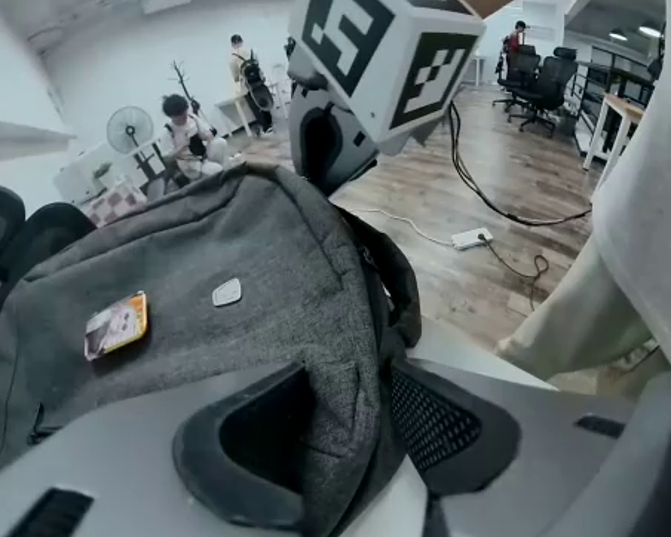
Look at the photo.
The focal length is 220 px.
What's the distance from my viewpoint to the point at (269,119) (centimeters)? 362.4cm
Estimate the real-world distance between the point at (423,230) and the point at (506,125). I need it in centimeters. 231.6cm
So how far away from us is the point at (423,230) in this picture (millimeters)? 1245mm
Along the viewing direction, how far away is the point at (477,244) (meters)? 1.086m
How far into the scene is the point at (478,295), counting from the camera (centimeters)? 91.8cm
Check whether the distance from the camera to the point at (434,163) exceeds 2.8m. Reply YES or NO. NO
